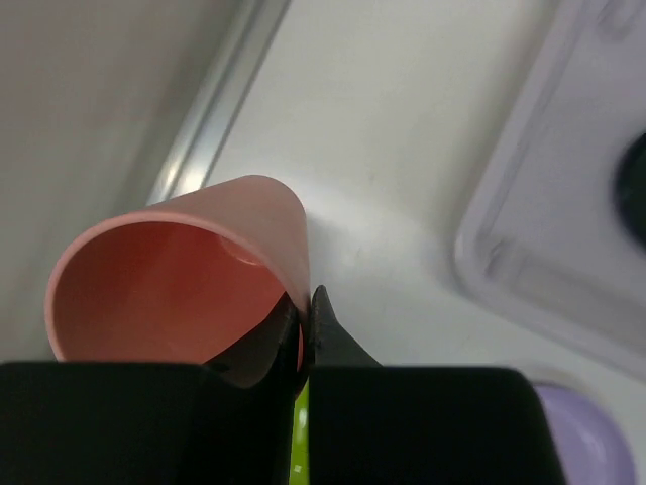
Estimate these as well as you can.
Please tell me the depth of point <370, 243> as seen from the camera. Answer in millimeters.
~407mm
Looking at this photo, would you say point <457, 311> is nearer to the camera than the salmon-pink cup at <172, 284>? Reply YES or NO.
NO
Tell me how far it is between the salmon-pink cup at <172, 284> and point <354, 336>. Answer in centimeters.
~26.3cm
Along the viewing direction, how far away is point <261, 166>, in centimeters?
~40.5cm
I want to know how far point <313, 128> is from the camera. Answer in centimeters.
~40.5cm
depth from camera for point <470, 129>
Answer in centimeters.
~40.4cm
